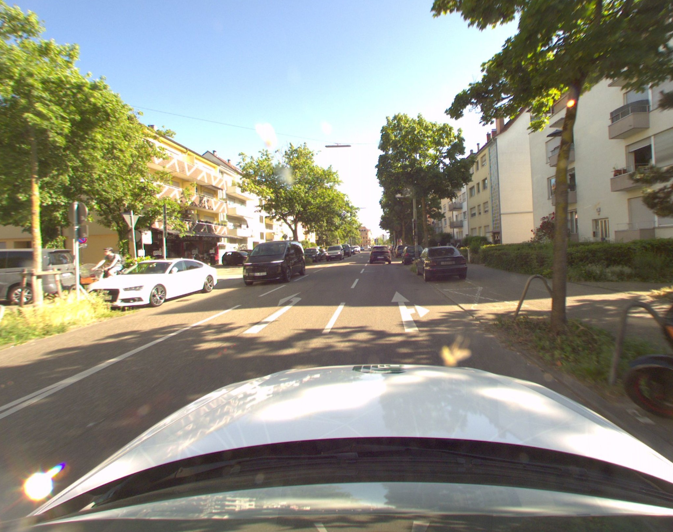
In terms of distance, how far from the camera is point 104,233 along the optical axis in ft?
88.7

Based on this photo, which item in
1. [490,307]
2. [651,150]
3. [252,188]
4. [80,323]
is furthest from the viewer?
[252,188]

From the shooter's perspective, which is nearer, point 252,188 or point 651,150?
point 651,150

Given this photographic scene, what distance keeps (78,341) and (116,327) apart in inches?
37.3

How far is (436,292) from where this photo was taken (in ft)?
32.4

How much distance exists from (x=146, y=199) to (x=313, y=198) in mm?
13691

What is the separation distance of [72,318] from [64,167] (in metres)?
4.31

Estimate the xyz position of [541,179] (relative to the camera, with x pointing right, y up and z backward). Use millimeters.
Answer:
(16796, 6949, -23782)

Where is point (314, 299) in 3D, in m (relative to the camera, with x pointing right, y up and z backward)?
(-0.56, -0.92, -9.25)

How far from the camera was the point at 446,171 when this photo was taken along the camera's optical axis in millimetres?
15232

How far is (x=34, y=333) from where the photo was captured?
7.32 meters

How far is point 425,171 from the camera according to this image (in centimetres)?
1516

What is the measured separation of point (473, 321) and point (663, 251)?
31.5 ft

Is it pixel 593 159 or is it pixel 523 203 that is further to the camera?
pixel 523 203

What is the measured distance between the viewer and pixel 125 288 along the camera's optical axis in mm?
9919

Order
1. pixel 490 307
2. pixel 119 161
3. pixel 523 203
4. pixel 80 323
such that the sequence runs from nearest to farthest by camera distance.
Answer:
pixel 490 307
pixel 80 323
pixel 119 161
pixel 523 203

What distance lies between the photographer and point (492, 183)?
109 feet

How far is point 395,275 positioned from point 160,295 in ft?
32.0

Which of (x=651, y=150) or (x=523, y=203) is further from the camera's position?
(x=523, y=203)

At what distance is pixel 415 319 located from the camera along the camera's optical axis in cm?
649

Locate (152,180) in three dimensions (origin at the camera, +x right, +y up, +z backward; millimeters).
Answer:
(-12900, 6095, -24125)

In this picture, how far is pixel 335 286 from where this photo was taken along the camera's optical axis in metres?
12.0

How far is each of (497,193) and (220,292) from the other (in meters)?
30.0
